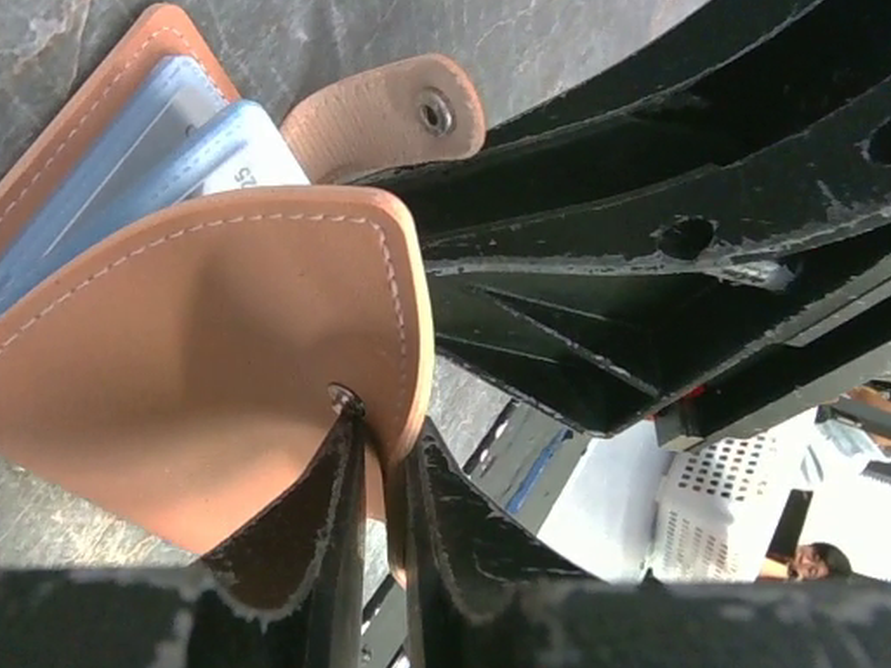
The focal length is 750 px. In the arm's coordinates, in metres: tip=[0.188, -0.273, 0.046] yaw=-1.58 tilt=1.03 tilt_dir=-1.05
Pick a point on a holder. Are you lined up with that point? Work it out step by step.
Holder: at (165, 366)
Where the gripper would land if it went straight down: (231, 373)
Error right in the image ~ -0.038 m
Error up in the image ~ 0.027 m
Image right, in the arm's axes = (cos(yaw), sin(yaw)) = (cos(-1.58), sin(-1.58)) = (-0.009, -1.000)
Image up, in the arm's axes = (-sin(yaw), cos(yaw)) = (1.000, -0.009)
Move = error right * image right + error up * image up = -0.038 * (-0.009, -1.000) + 0.027 * (1.000, -0.009) = (0.027, 0.038) m
New position = tip + move = (0.188, -0.273) + (0.027, 0.038) = (0.215, -0.235) m
Length of the move = sqrt(0.027**2 + 0.038**2) = 0.047 m
Lined up (within 0.02 m)? 0.047 >= 0.02, so no
